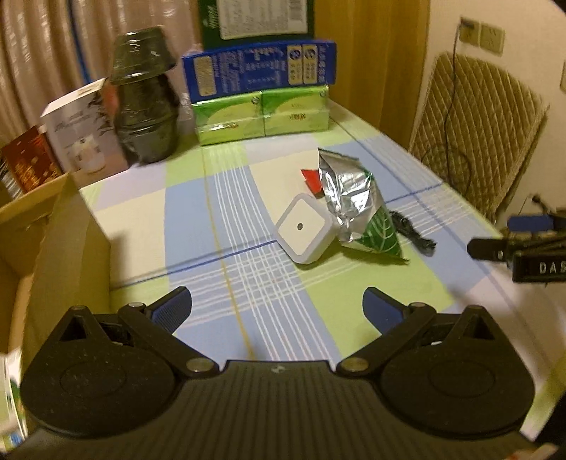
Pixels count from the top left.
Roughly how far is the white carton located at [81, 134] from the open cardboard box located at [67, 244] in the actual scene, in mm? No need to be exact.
296

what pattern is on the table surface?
thin crossing lines, like a grid

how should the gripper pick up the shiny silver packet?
Pinch it gently near an edge, since the packet looks soft and could crumple or slip.

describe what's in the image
A gripper's two dark rounded fingers reach over a light tabletop with a few small items in the middle and boxes and dark stacked containers around the edges.

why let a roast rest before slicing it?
Resting helps the meat hold on to its juices when you cut it.

